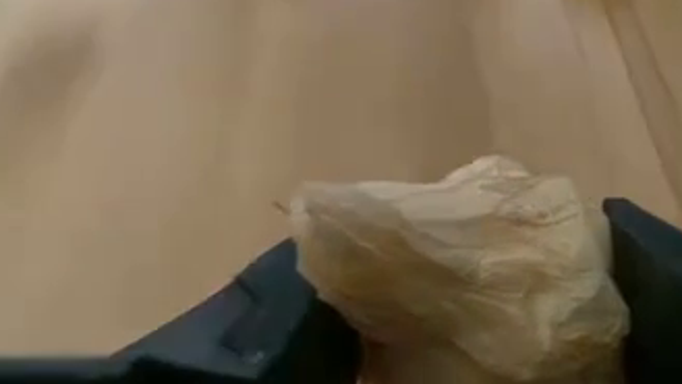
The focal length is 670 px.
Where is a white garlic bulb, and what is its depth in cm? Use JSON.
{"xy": [465, 277], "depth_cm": 8.4}
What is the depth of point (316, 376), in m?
0.07
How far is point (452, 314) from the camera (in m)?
0.09
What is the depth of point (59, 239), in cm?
31.4
